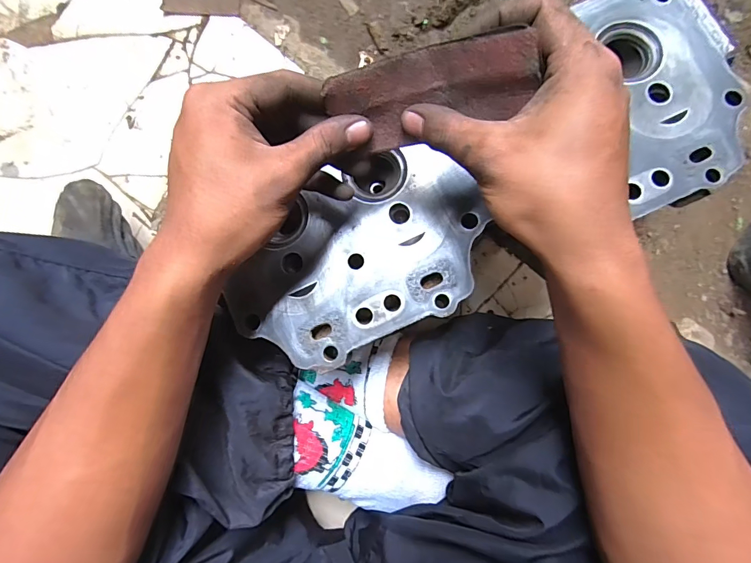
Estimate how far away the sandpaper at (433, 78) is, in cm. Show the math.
Edge pixels: (326, 112), (539, 57)
Actual size ≈ 12.2 cm
Size in the image = sqrt((539 - 326)^2 + (112 - 57)^2) = 220 px
Focal length ≈ 410 px
Depth = focal length * actual size / size in the image = 410 * 12.2 / 220 = 22.7 cm
